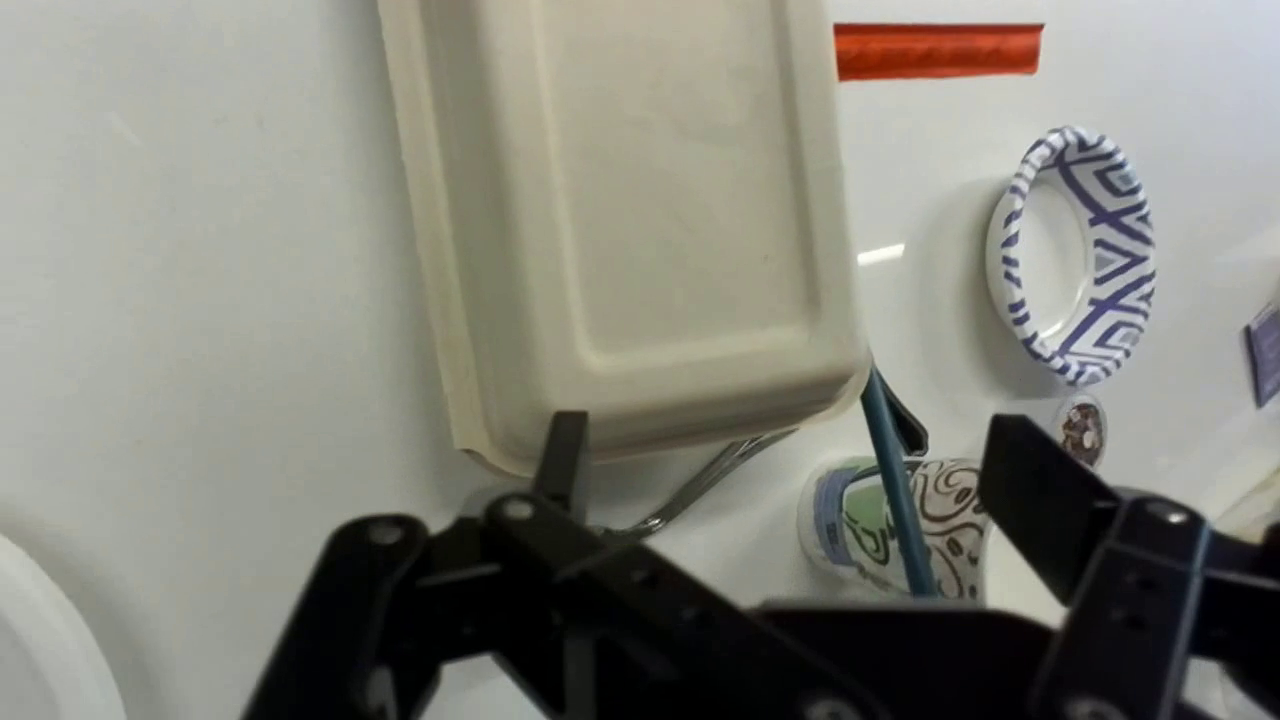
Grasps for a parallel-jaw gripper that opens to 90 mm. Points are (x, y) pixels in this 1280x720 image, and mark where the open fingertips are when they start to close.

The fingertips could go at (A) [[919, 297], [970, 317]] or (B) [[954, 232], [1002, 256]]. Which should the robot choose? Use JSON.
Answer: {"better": "B", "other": "finger_hits_object"}

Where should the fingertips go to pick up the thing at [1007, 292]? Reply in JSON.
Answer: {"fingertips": [[1059, 216], [1072, 119]]}

